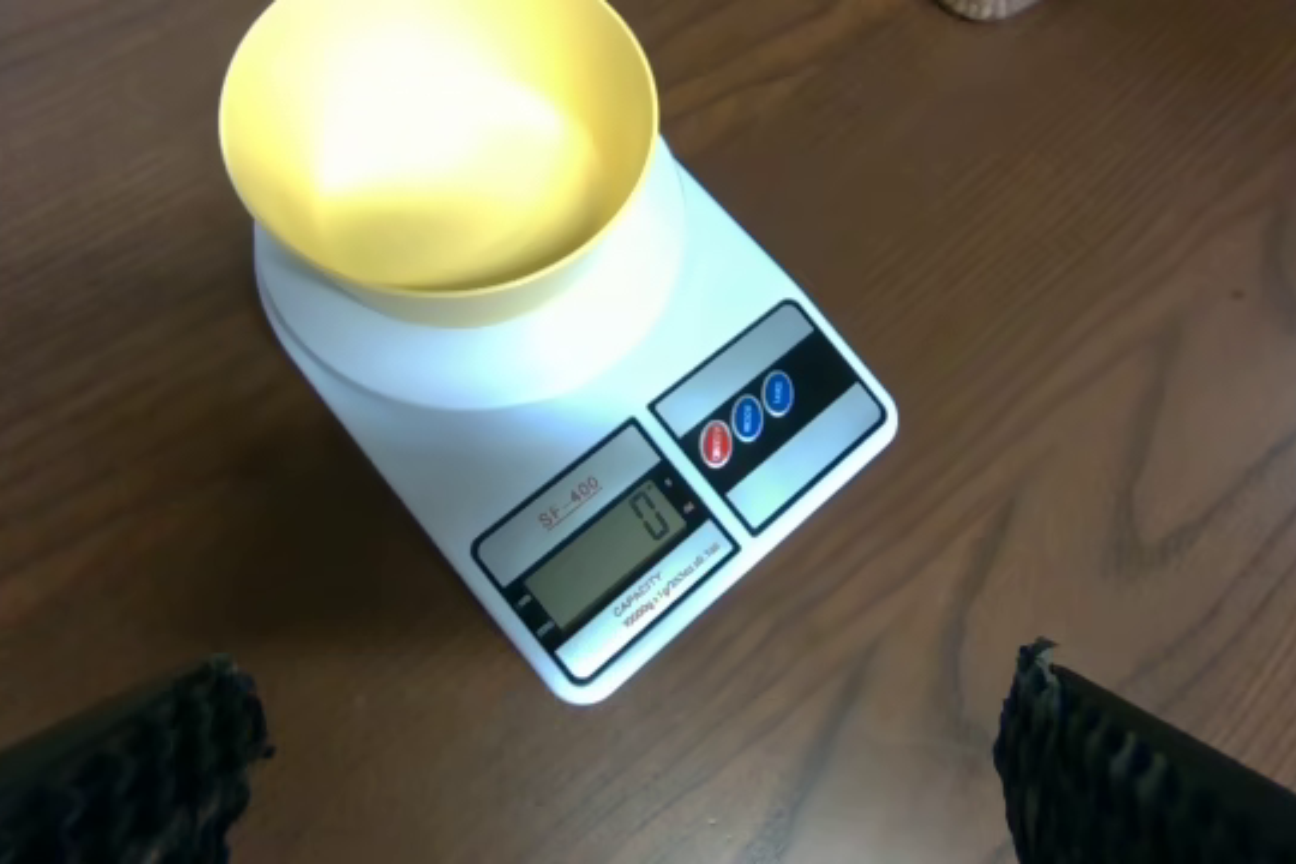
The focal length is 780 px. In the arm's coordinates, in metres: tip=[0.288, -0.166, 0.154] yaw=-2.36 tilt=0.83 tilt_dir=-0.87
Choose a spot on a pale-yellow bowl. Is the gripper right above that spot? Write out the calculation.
Pale-yellow bowl: at (442, 121)
Going straight down, the gripper lands at: (586, 723)
Offset right in the image ≈ -0.057 m
Offset up in the image ≈ 0.189 m
Image right, in the arm's axes = (cos(yaw), sin(yaw)) = (cos(-2.36), sin(-2.36)) = (-0.710, -0.704)
Image up, in the arm's axes = (-sin(yaw), cos(yaw)) = (0.704, -0.710)
Move = offset right × image right + offset up × image up = -0.057 × (-0.710, -0.704) + 0.189 × (0.704, -0.710) = (0.174, -0.094) m
New position = tip + move = (0.288, -0.166) + (0.174, -0.094) = (0.462, -0.260) m
Length of the move = √(0.174² + (-0.094)²) = 0.198 m
Lined up (within 0.02 m)? 0.198 ≥ 0.02, so no
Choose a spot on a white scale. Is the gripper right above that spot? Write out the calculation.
White scale: at (618, 435)
Going straight down, the gripper lands at: (586, 723)
Offset right in the image ≈ 0.007 m
Offset up in the image ≈ 0.088 m
Image right, in the arm's axes = (cos(yaw), sin(yaw)) = (cos(-2.36), sin(-2.36)) = (-0.710, -0.704)
Image up, in the arm's axes = (-sin(yaw), cos(yaw)) = (0.704, -0.710)
Move = offset right × image right + offset up × image up = 0.007 × (-0.710, -0.704) + 0.088 × (0.704, -0.710) = (0.057, -0.067) m
New position = tip + move = (0.288, -0.166) + (0.057, -0.067) = (0.345, -0.233) m
Length of the move = √(0.057² + (-0.067)²) = 0.088 m
Lined up (within 0.02 m)? 0.088 ≥ 0.02, so no
